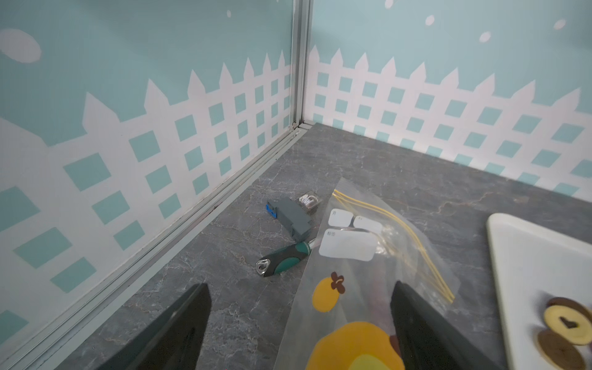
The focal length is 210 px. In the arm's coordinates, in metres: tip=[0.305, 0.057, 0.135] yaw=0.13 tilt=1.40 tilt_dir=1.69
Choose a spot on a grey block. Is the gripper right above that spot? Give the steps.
Grey block: at (289, 219)
Spot straight below the gripper: below the picture
Error right in the picture: about -0.004 m
Error up in the picture: about 0.140 m
Picture right, in the arm's axes = (cos(yaw), sin(yaw)) = (cos(0.13), sin(0.13)) = (0.992, 0.130)
Picture up, in the arm's axes = (-sin(yaw), cos(yaw)) = (-0.130, 0.992)
Move = error right * picture right + error up * picture up = -0.004 * (0.992, 0.130) + 0.140 * (-0.130, 0.992) = (-0.022, 0.138) m
Goal = tip + move = (0.305, 0.057) + (-0.022, 0.138) = (0.283, 0.195) m
Distance to move = sqrt((-0.022)^2 + 0.138^2) = 0.140 m
Lined up (within 0.02 m)? 0.140 >= 0.02, so no
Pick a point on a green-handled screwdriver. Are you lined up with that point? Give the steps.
Green-handled screwdriver: at (282, 261)
Spot straight below the gripper: below the picture
Error right in the picture: about -0.010 m
Error up in the picture: about 0.087 m
Picture right, in the arm's axes = (cos(yaw), sin(yaw)) = (cos(0.13), sin(0.13)) = (0.992, 0.130)
Picture up, in the arm's axes = (-sin(yaw), cos(yaw)) = (-0.130, 0.992)
Move = error right * picture right + error up * picture up = -0.010 * (0.992, 0.130) + 0.087 * (-0.130, 0.992) = (-0.021, 0.085) m
Goal = tip + move = (0.305, 0.057) + (-0.021, 0.085) = (0.284, 0.142) m
Distance to move = sqrt((-0.021)^2 + 0.085^2) = 0.088 m
Lined up (within 0.02 m)? 0.088 >= 0.02, so no
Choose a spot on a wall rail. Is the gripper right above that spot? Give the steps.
Wall rail: at (199, 218)
Spot straight below the gripper: below the picture
Error right in the picture: about -0.134 m
Error up in the picture: about 0.165 m
Picture right, in the arm's axes = (cos(yaw), sin(yaw)) = (cos(0.13), sin(0.13)) = (0.992, 0.130)
Picture up, in the arm's axes = (-sin(yaw), cos(yaw)) = (-0.130, 0.992)
Move = error right * picture right + error up * picture up = -0.134 * (0.992, 0.130) + 0.165 * (-0.130, 0.992) = (-0.154, 0.146) m
Goal = tip + move = (0.305, 0.057) + (-0.154, 0.146) = (0.151, 0.203) m
Distance to move = sqrt((-0.154)^2 + 0.146^2) = 0.212 m
Lined up (within 0.02 m)? 0.212 >= 0.02, so no
